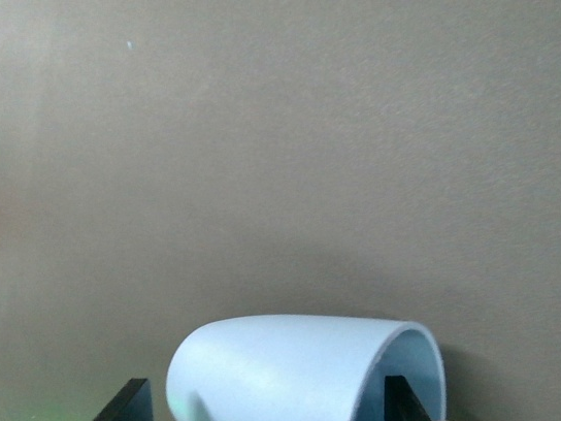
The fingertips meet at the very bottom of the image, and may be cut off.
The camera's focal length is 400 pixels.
What distance is the cup at (292, 393) from the robot's fingertips? Report lengths in inches. Roughly is fine. Answer: 2 inches
